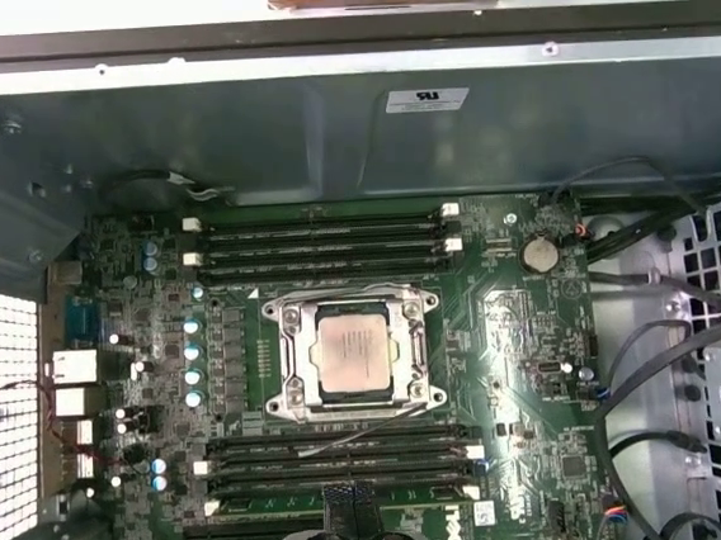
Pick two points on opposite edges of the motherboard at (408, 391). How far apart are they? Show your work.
Physical size: about 28.0 cm
Opposite edges: (111, 399), (597, 386)
Size in the image = sqrt((597 - 111)^2 + (399 - 386)^2) = 486 px
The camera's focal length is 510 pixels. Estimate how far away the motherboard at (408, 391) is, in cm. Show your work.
Distance from the camera = focal length * physical size / size in the image = 510 * 28.0 / 486 = 29.4 cm
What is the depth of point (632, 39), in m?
0.15
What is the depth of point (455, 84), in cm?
18.1
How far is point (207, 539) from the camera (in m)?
0.28
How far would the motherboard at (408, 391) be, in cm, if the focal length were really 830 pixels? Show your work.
Distance from the camera = focal length * physical size / size in the image = 830 * 28.0 / 486 = 47.8 cm
